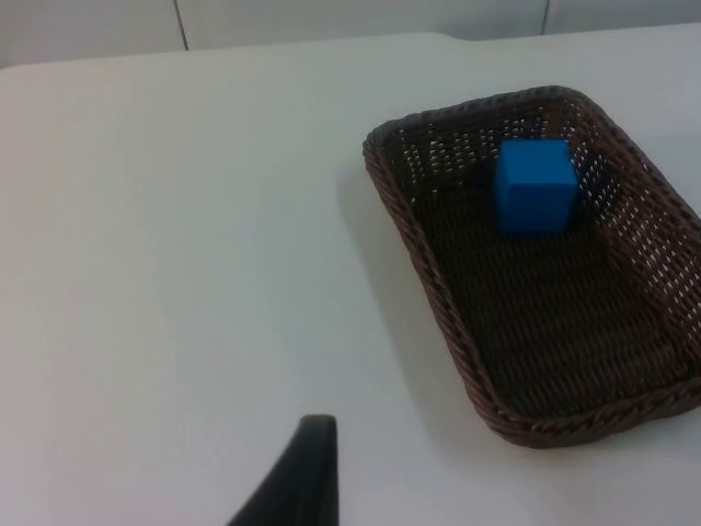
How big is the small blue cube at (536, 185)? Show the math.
Physical size ≈ 7.0 cm
Opposite edges: (536, 140), (536, 232)
Size in pixels = 232 − 140 = 92 px
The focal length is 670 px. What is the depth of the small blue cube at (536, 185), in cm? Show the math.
Depth = focal length × physical size ÷ size in pixels = 670 × 7.0 ÷ 92 = 51.0 cm
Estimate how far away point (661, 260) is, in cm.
47.3
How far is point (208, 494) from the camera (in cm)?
40.9
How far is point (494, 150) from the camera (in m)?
0.568
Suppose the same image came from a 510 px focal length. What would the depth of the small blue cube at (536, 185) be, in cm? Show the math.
Depth = focal length × physical size ÷ size in pixels = 510 × 7.0 ÷ 92 = 38.8 cm
